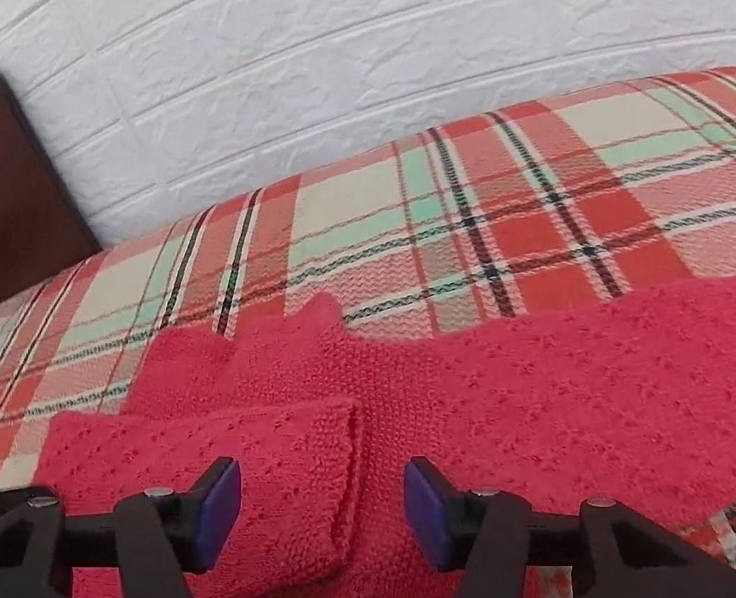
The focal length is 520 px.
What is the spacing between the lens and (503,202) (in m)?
0.292

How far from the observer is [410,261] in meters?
0.280

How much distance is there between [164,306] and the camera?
0.347 metres

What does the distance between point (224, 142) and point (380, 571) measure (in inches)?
16.66

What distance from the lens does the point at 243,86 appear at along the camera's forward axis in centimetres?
43.7

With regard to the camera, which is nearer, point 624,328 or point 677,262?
point 624,328

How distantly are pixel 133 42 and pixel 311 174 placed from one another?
209 millimetres

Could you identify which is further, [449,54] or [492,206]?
[449,54]

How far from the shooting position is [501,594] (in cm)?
6.2

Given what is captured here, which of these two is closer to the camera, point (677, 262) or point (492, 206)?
point (677, 262)

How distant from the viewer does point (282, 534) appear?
0.158m

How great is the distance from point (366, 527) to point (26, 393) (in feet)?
0.984

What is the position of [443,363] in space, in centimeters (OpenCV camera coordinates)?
(3.0, 2.5, 20.7)

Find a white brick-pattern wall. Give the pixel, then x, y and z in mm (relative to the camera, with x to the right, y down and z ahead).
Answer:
(312, 23), at (-43, -234, 408)

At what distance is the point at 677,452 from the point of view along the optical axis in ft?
0.473

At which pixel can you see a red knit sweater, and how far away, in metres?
(561, 393), 0.180 metres

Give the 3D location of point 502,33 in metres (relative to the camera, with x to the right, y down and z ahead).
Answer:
(0.119, -0.230, 0.412)

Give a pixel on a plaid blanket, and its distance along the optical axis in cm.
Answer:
(561, 201), 27.6 cm

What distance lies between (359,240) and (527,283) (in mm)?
110

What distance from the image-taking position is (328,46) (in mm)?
420
